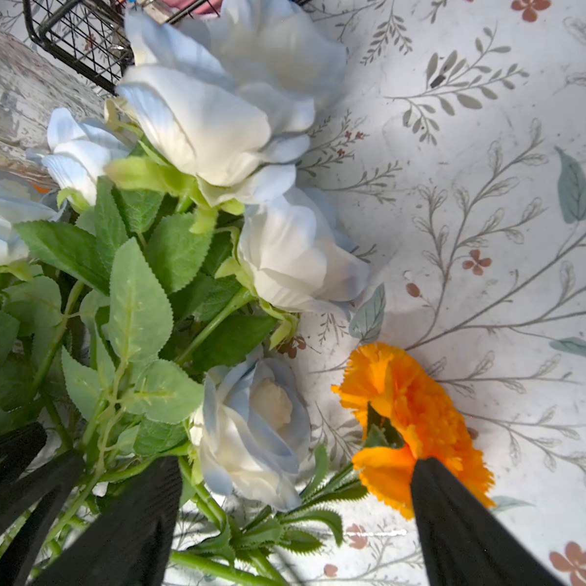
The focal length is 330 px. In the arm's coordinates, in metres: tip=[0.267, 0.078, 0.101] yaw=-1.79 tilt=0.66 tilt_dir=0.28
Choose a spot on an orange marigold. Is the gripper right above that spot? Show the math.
Orange marigold: pixel (386, 379)
Going straight down, the gripper lands at: (349, 414)
Gap right in the picture ~ 0.019 m
Gap up in the picture ~ 0.017 m
Picture right, in the arm's axes = (cos(yaw), sin(yaw)) = (cos(-1.79), sin(-1.79)) = (-0.217, -0.976)
Picture up, in the arm's axes = (-sin(yaw), cos(yaw)) = (0.976, -0.217)
Move = gap right * picture right + gap up * picture up = 0.019 * (-0.217, -0.976) + 0.017 * (0.976, -0.217) = (0.012, -0.022) m
Target = tip + move = (0.267, 0.078) + (0.012, -0.022) = (0.279, 0.056) m
Length of the move = sqrt(0.012**2 + (-0.022)**2) = 0.025 m
Lined up (within 0.02 m)? 0.025 >= 0.02, so no
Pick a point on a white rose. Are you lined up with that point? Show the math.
White rose: pixel (249, 434)
Going straight down, the gripper lands at: (349, 414)
Gap right in the picture ~ -0.039 m
Gap up in the picture ~ -0.007 m
Picture right, in the arm's axes = (cos(yaw), sin(yaw)) = (cos(-1.79), sin(-1.79)) = (-0.217, -0.976)
Picture up, in the arm's axes = (-sin(yaw), cos(yaw)) = (0.976, -0.217)
Move = gap right * picture right + gap up * picture up = -0.039 * (-0.217, -0.976) + (-0.007) * (0.976, -0.217) = (0.002, 0.040) m
Target = tip + move = (0.267, 0.078) + (0.002, 0.040) = (0.269, 0.118) m
Length of the move = sqrt(0.002**2 + 0.040**2) = 0.040 m
Lined up (within 0.02 m)? 0.040 >= 0.02, so no
